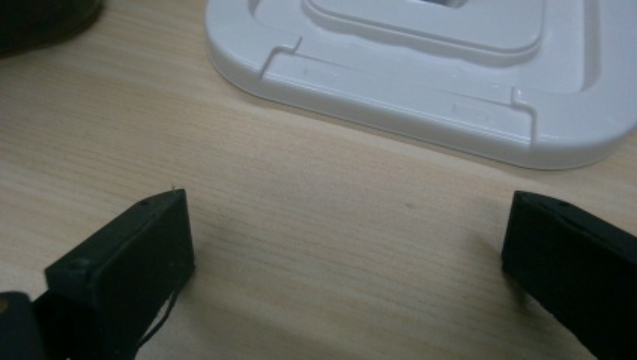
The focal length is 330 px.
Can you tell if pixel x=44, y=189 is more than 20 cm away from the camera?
No.
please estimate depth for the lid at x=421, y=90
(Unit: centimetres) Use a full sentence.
From the viewpoint of this photo, the lid at x=421, y=90 is 11.2 cm away.
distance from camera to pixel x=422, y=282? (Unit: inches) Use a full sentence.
Pixel x=422, y=282 lies at roughly 3.7 in from the camera.
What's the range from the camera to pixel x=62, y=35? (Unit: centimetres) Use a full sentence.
The distance from the camera to pixel x=62, y=35 is 14.1 cm.
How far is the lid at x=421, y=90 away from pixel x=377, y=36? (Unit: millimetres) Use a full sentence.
Between the lid at x=421, y=90 and pixel x=377, y=36, the distance is 32 mm.
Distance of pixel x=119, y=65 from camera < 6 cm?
No.
